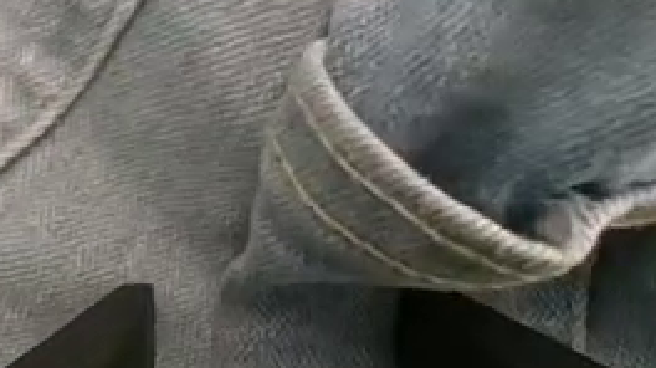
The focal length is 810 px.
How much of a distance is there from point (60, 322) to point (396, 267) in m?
0.04

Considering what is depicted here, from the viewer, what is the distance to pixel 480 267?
0.281ft

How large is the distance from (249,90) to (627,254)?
0.163ft

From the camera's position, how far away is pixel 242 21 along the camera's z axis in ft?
0.35

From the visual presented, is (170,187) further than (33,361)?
Yes

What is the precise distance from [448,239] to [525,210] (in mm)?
12

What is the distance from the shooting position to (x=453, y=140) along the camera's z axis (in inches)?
3.47

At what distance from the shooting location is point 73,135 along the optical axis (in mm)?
109

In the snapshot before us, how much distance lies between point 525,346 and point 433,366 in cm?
1.2

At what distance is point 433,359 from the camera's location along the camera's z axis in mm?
93

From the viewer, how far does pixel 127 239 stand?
0.11m

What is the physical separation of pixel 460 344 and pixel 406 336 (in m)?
0.01

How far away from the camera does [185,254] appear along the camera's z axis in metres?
0.11

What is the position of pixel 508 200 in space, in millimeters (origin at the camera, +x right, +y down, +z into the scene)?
(19, 2, 90)

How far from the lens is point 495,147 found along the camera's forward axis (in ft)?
0.29

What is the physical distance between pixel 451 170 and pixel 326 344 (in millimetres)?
30

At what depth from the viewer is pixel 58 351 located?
0.08 m

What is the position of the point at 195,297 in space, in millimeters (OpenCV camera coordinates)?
(-18, 15, 104)

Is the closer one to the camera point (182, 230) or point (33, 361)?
point (33, 361)

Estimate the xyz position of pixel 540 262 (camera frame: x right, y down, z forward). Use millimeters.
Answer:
(21, 8, 85)
